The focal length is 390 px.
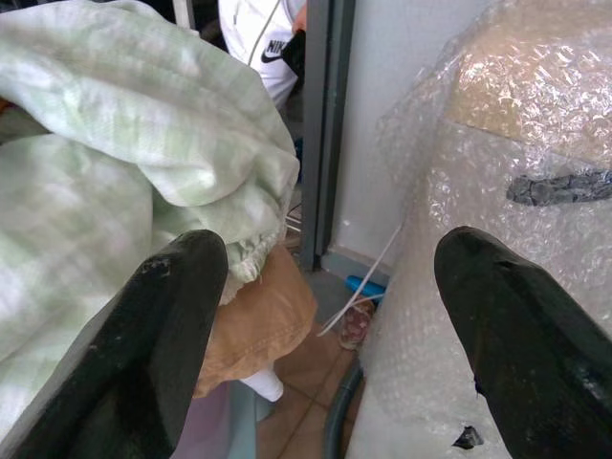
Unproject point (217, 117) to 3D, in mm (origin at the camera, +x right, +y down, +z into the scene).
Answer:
(-54, -64, 218)

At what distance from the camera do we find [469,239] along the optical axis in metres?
0.09

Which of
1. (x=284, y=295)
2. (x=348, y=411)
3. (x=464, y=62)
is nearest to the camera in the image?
(x=464, y=62)

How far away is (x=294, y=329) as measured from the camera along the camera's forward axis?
12.36 inches

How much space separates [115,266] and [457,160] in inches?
8.16

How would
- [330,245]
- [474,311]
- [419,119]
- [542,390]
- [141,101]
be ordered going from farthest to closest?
[330,245]
[419,119]
[141,101]
[474,311]
[542,390]

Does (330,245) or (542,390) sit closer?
(542,390)

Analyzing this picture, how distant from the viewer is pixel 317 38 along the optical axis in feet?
2.47

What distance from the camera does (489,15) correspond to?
0.23 meters

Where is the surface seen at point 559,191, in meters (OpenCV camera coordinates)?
(0.141, -0.021, 0.215)

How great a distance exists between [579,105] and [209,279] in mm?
211

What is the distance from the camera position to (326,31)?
0.74m

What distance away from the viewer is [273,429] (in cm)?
83.3

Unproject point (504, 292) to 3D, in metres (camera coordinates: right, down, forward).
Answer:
(0.036, 0.012, 0.071)

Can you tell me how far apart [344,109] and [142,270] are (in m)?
0.84

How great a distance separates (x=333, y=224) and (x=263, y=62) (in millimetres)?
436

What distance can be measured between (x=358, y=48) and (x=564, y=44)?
643mm

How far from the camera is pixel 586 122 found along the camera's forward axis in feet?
0.65

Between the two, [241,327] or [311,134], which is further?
[311,134]

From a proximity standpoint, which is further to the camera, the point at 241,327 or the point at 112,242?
the point at 241,327

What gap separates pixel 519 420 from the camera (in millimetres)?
68

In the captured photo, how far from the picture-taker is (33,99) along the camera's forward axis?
0.524ft

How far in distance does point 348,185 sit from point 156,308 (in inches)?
35.29
